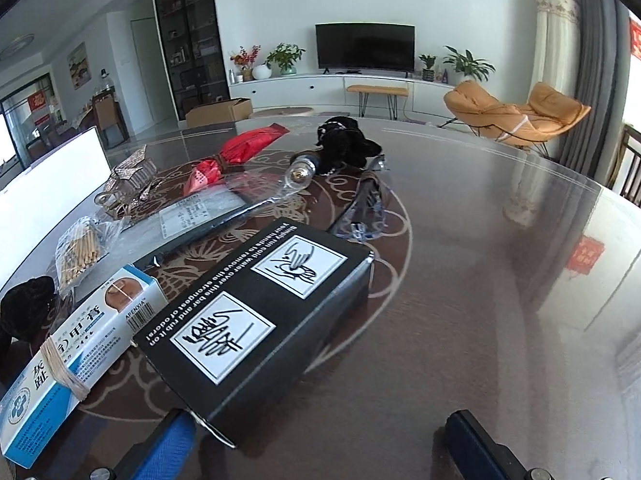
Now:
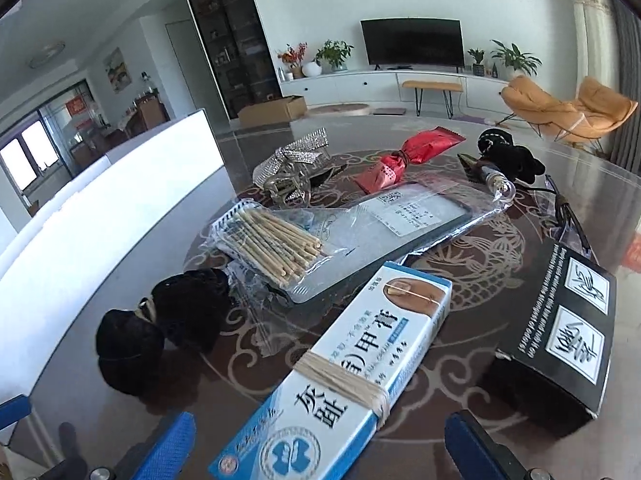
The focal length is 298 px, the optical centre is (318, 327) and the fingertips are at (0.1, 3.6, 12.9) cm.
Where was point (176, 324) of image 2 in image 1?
[9, 320]
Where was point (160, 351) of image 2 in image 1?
[9, 343]
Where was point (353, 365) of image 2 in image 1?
[62, 347]
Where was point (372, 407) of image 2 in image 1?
[56, 378]
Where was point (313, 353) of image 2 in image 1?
[50, 338]
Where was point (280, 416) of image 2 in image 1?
[24, 380]
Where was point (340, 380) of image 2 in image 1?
[50, 357]
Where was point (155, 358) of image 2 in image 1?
[5, 348]
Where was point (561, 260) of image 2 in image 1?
[275, 240]
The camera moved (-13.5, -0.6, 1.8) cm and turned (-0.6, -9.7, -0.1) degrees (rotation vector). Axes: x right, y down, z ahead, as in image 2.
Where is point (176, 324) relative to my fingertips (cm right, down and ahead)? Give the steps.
Match in image 1: (9, 320)
Lens distortion: too large to triangulate
Estimated depth ~ 15.9 cm
Right of the camera ~ -8.2 cm
Down from the camera ~ -0.1 cm
Offset = (right, down, depth) - fingertips = (-8.2, -0.1, 15.9) - (0.1, 3.6, 12.9) = (-8.3, -3.7, 3.0) cm
Would the fingertips close on that exact spot? no
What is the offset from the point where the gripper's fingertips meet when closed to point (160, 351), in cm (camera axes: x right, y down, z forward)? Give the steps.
Match in image 1: (9, 343)
Lens distortion: too large to triangulate
Estimated depth ~ 16.7 cm
Right of the camera ~ -9.8 cm
Down from the camera ~ 1.5 cm
Offset = (right, down, depth) - fingertips = (-9.8, 1.5, 16.7) - (0.1, 3.6, 12.9) = (-9.9, -2.1, 3.8) cm
Would the fingertips close on that exact spot? no
